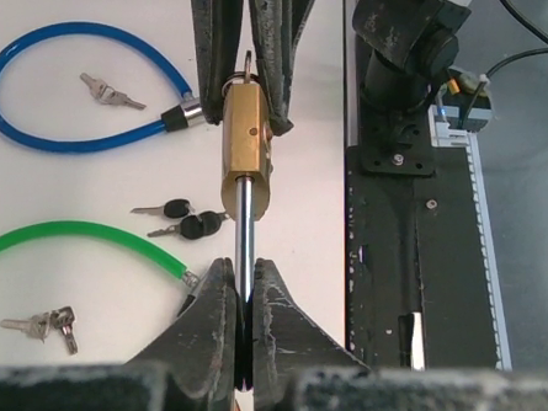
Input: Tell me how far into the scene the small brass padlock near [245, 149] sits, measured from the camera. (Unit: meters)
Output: about 0.127m
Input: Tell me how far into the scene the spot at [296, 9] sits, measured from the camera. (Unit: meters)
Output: about 0.166m
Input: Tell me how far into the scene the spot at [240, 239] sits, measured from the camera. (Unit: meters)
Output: about 0.130m
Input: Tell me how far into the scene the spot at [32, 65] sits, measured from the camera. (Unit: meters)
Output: about 0.568m
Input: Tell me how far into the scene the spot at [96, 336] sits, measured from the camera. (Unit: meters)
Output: about 0.428m
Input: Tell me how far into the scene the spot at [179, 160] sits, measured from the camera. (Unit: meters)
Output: about 0.515m
